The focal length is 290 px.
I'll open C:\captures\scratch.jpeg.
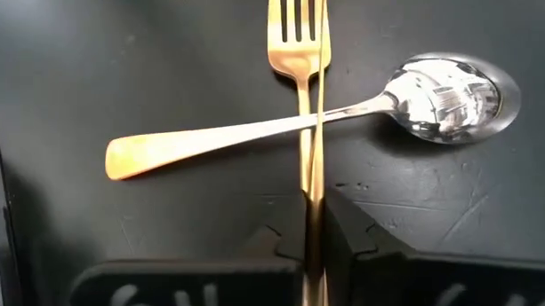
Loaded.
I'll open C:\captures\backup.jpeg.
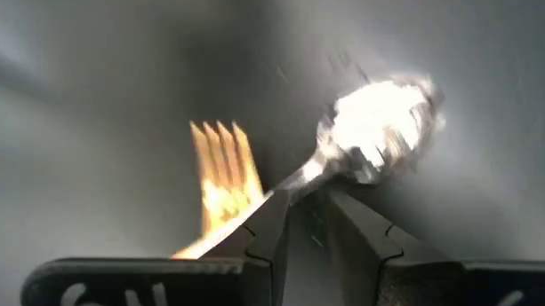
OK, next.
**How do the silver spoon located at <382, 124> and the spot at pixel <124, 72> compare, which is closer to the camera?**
silver spoon located at <382, 124>

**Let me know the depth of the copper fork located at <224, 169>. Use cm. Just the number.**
13.3

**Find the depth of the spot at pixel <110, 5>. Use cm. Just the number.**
16.0

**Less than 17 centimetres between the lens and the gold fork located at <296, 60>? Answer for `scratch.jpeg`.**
yes

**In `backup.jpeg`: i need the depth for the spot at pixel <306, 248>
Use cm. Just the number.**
12.0

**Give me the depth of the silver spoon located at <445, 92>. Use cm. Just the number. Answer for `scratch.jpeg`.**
10.1

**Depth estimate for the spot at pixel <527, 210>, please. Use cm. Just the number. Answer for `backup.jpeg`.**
10.3

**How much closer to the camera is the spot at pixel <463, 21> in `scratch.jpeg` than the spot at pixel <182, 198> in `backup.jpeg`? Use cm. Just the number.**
2.6

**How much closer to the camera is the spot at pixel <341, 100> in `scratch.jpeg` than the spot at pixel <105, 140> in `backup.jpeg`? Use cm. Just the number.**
4.0

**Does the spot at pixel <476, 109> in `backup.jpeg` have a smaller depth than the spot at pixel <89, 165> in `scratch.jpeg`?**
yes

